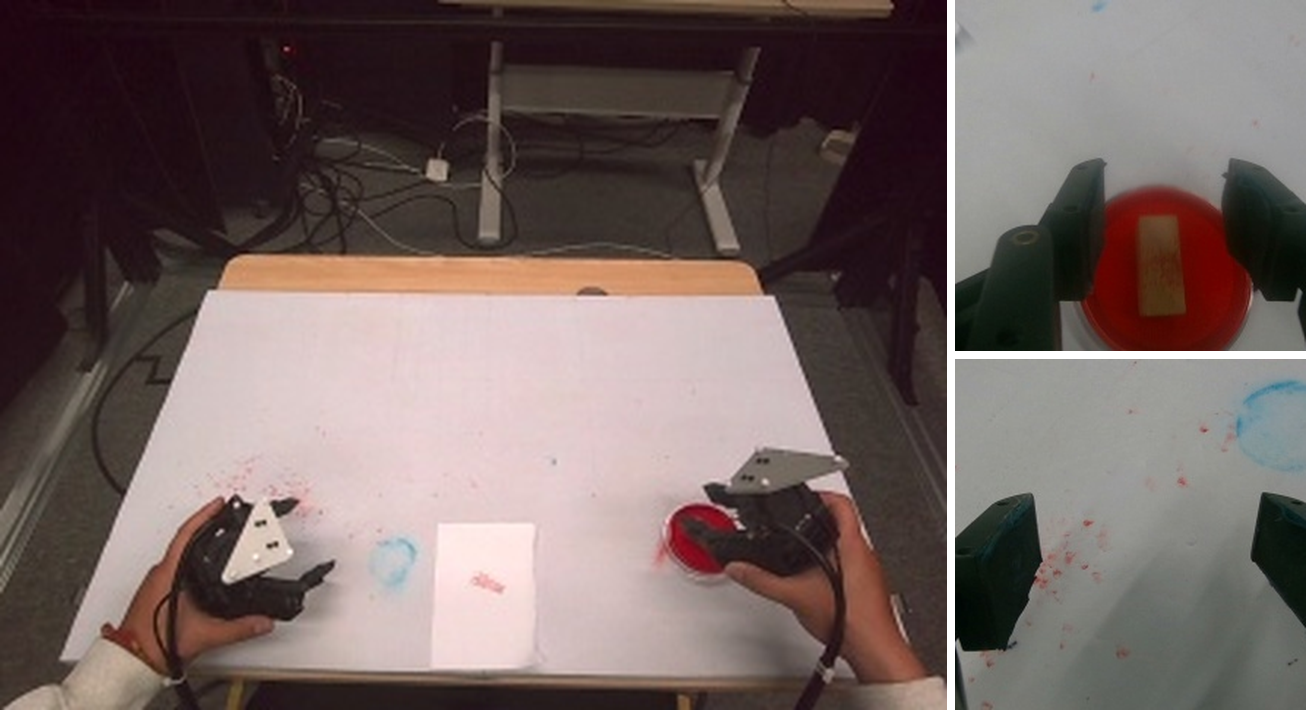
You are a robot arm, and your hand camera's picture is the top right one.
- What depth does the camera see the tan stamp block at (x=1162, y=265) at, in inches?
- The depth of the tan stamp block at (x=1162, y=265) is 4.5 inches.
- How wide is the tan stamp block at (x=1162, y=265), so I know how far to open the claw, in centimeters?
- The real width of the tan stamp block at (x=1162, y=265) is roughly 1.5 centimeters.
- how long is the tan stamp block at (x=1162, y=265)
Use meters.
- Judging from the image, the tan stamp block at (x=1162, y=265) is about 0.035 meters long.
